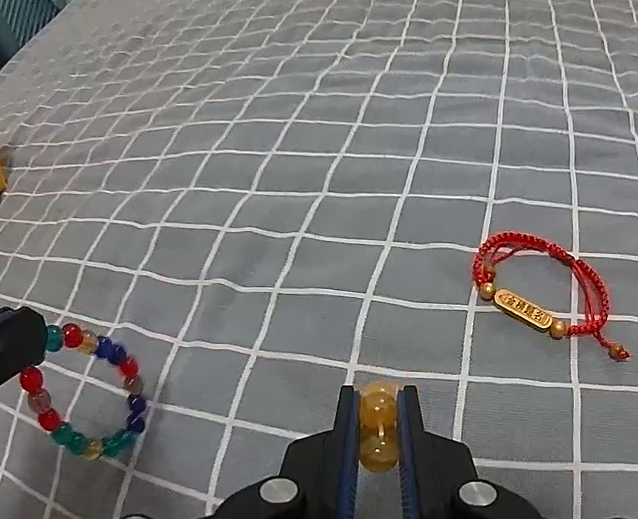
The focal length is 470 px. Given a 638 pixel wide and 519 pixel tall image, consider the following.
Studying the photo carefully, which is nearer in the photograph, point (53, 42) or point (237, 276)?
point (237, 276)

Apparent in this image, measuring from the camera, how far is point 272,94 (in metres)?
0.38

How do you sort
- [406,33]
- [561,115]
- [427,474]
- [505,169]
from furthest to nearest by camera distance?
[406,33], [561,115], [505,169], [427,474]

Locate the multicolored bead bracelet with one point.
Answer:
(87, 392)

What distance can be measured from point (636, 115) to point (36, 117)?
644 mm

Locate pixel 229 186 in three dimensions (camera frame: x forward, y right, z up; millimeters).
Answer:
(308, -60, 49)

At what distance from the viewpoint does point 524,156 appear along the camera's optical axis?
0.885 ft

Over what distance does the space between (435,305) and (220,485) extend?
5.09 inches

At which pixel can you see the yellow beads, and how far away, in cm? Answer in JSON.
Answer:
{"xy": [378, 429], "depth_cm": 11.2}

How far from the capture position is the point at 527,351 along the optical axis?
18.8cm

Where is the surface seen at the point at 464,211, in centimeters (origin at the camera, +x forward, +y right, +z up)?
(25.0, 8.0, 2.7)

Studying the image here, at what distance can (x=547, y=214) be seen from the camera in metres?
0.24

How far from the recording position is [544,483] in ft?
0.49

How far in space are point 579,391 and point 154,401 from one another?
20.1cm

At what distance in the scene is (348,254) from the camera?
24.8 centimetres

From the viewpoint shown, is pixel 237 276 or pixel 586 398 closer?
pixel 586 398

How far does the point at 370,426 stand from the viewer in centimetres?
11.2

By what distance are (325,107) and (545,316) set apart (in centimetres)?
23.3

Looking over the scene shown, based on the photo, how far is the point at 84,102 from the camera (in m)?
0.49
